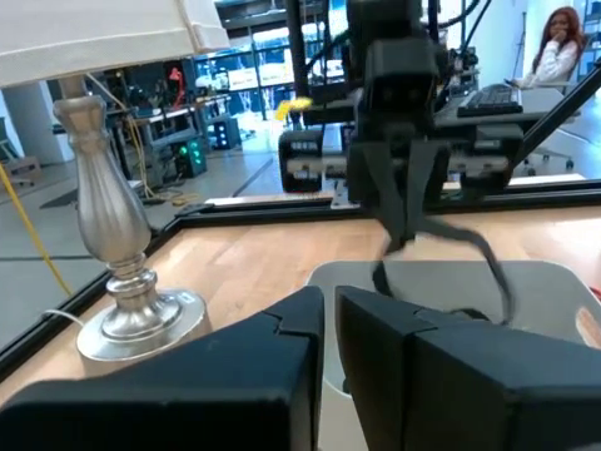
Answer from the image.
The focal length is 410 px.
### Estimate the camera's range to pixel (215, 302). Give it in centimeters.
47.8

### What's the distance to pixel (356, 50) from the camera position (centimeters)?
34.3

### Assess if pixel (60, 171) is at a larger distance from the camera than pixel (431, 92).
Yes.

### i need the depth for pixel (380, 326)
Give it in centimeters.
7.4

